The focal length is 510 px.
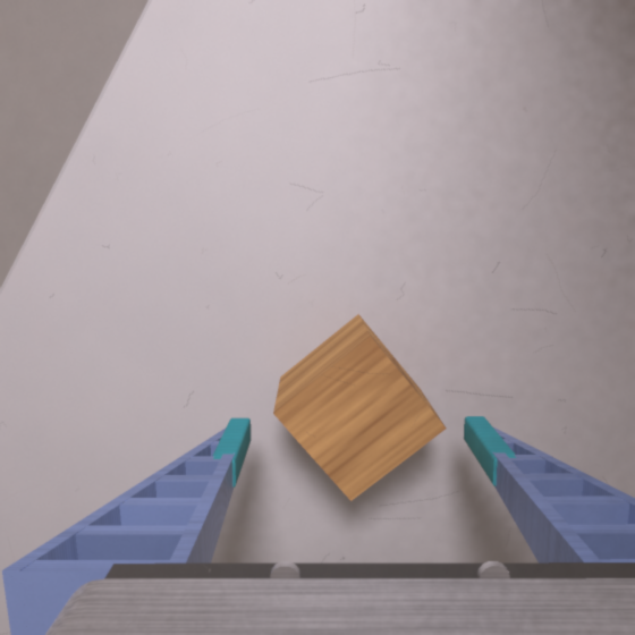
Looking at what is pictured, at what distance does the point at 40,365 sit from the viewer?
201mm

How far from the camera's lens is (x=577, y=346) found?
0.202m

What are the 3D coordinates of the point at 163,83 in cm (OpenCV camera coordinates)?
(-5.5, -8.3, 18.2)

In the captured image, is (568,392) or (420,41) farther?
(568,392)

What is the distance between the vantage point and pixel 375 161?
0.618 ft

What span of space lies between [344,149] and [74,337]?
0.125 metres

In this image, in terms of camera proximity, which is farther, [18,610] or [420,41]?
[420,41]

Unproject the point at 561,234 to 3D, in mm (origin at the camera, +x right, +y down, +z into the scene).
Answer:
(92, -31, 194)

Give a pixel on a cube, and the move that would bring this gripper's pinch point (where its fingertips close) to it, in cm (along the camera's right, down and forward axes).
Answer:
(355, 408), offset (-0.1, -0.8, -0.6)

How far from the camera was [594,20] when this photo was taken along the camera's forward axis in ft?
0.592

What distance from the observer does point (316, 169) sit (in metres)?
0.189

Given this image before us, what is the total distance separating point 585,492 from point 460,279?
93mm

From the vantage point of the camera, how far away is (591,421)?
8.18 inches

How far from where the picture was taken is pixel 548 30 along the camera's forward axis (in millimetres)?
181

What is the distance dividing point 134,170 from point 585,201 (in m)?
0.167

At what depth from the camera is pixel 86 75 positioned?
3.161 ft

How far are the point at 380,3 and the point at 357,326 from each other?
0.369 feet

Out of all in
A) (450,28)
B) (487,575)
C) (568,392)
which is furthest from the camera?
(568,392)
